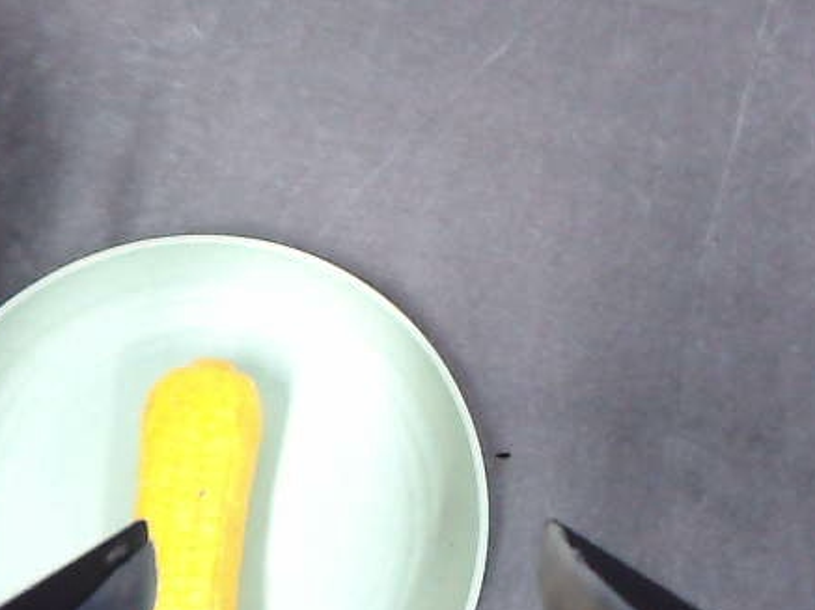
Centring the pale green plate @ (12, 474) horizontally in the photo means moving it to the right.
direction to move the corn to reach the pale green plate @ (12, 474), left or right: left
